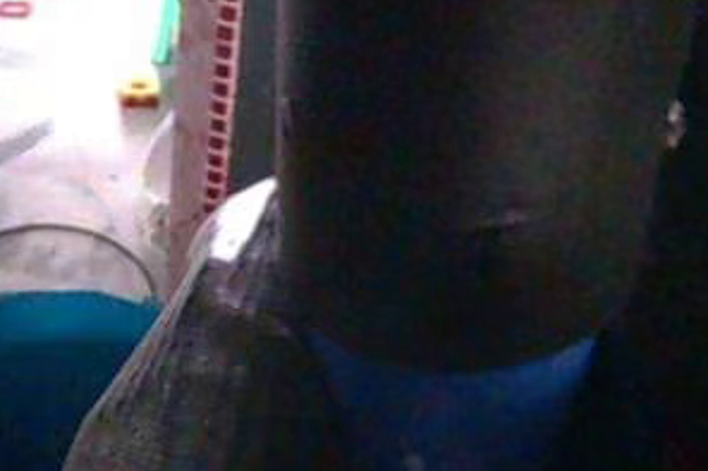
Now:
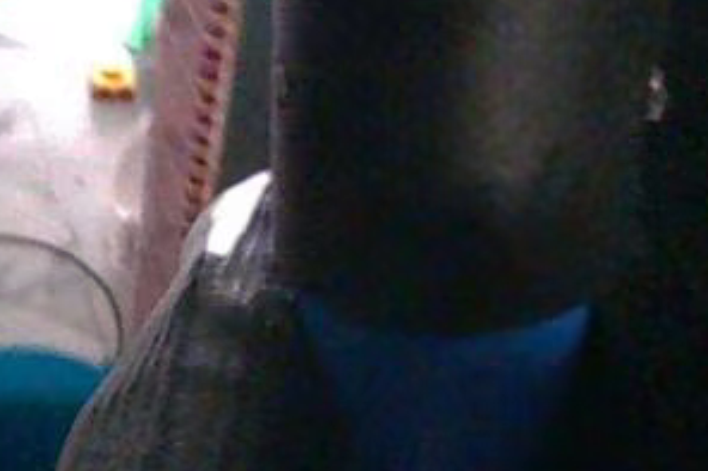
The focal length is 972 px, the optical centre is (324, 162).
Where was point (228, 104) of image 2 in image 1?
[239, 75]
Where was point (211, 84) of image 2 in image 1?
[224, 60]
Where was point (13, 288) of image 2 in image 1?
[59, 267]
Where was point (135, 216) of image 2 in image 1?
[164, 201]
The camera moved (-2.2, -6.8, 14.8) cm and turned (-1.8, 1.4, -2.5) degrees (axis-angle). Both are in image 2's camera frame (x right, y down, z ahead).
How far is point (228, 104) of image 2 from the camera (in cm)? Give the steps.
In image 1: (239, 75)
Lens distortion: small
With the camera's turn undone = (239, 75) rotated by (1.8, -1.4, 2.5) degrees = (219, 40)
Parallax in y = 40 - 104 = -64 px
Pixels from centre = 40 - 162 = -122 px
Depth = (focal length · move down - pixels from centre · move ahead) / parallax = (972 · (-6.8) - (-122) · 14.8) / (-64) = (-6609.6 - (-1805.6)) / (-64) = -4804 / (-64) = 75.1 cm
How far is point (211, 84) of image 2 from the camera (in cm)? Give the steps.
In image 1: (224, 60)
Lens distortion: small
With the camera's turn undone = (224, 60) rotated by (1.8, -1.4, 2.5) degrees = (205, 24)
Parallax in y = 24 - 84 = -60 px
Pixels from centre = 24 - 162 = -138 px
Depth = (focal length · move down - pixels from centre · move ahead) / parallax = (972 · (-6.8) - (-138) · 14.8) / (-60) = (-6609.6 - (-2042.4)) / (-60) = -4567.2 / (-60) = 76.1 cm
